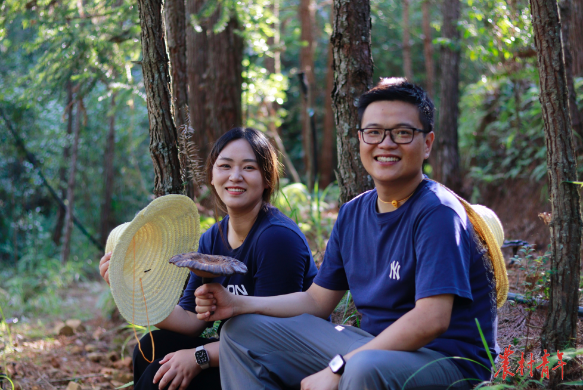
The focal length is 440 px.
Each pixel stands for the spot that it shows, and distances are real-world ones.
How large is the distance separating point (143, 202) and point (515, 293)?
391 inches

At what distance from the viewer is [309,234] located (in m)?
4.99

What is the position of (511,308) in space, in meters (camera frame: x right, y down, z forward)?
(1.40, 0.72, 2.82)

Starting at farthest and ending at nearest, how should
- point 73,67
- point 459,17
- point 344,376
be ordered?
point 459,17 → point 73,67 → point 344,376

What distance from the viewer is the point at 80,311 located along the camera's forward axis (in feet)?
20.3

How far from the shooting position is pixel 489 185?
623cm

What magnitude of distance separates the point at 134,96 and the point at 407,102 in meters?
5.87

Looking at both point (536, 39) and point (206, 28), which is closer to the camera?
point (536, 39)

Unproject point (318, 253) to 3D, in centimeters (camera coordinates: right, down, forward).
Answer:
(22, 50, 374)

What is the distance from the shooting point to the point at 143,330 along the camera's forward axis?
3.73 meters

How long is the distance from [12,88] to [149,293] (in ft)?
18.4

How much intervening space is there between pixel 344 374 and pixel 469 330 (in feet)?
1.70

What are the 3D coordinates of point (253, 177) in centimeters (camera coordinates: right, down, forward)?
(-20, -9, 228)

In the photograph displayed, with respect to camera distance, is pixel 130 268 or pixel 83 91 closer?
pixel 130 268

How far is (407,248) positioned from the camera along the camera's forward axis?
1.71 meters

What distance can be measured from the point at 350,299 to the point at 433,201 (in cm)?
147

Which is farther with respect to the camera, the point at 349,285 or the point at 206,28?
the point at 206,28

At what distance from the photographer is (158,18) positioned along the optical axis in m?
2.60

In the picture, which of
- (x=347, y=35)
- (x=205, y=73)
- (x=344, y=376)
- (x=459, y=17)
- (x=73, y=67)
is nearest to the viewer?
(x=344, y=376)

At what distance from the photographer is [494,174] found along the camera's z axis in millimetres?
6402

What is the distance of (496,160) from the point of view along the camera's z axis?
256 inches

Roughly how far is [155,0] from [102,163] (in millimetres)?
9006

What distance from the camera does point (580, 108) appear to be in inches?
187
